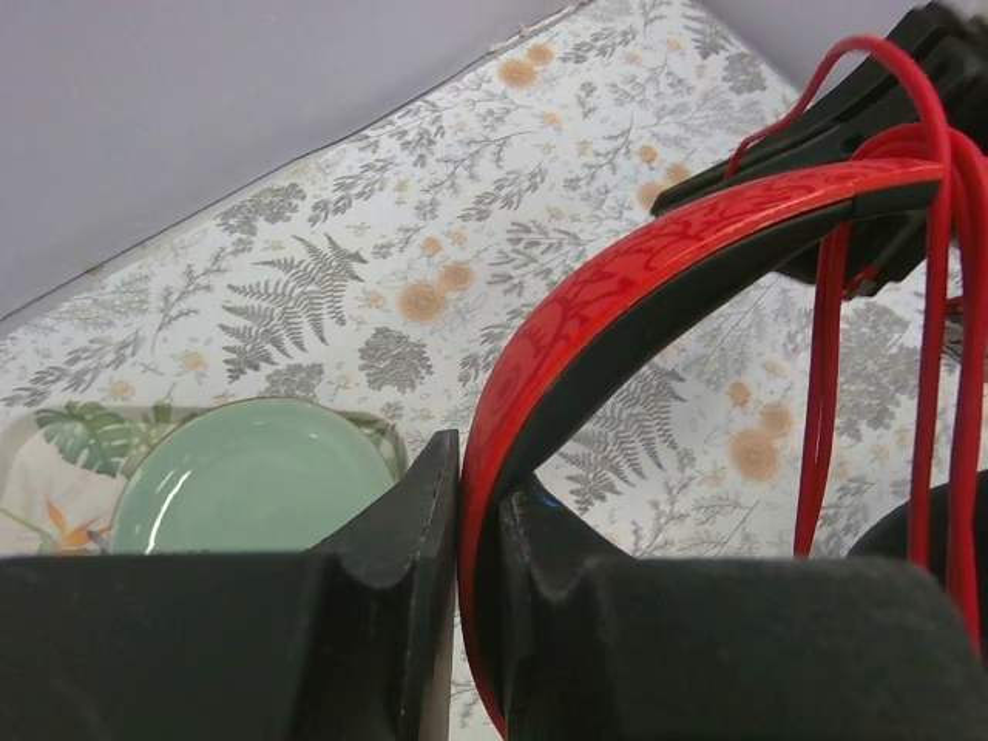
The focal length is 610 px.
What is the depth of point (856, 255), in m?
0.25
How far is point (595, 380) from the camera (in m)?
0.10
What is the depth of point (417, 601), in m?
0.07
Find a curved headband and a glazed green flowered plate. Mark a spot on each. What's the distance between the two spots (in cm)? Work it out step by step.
Curved headband: pixel (653, 284), depth ≈ 9.5 cm
Glazed green flowered plate: pixel (263, 474), depth ≈ 44.8 cm
Gap across the image ≈ 20.8 cm
Depth gap = 44.8 − 9.5 = 35.3 cm
Straight-line distance = √(gap across the image² + depth gap²) = √(20.8² + 35.3²) = 41.0 cm
